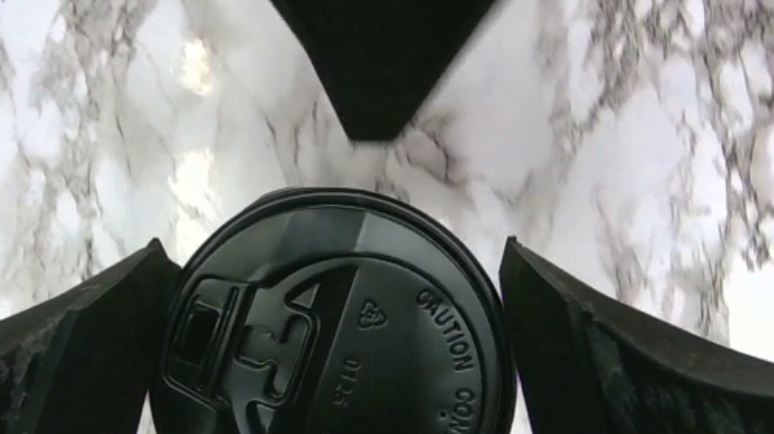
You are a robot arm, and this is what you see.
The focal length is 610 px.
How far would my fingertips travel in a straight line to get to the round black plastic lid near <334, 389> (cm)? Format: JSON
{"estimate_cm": 3.1}
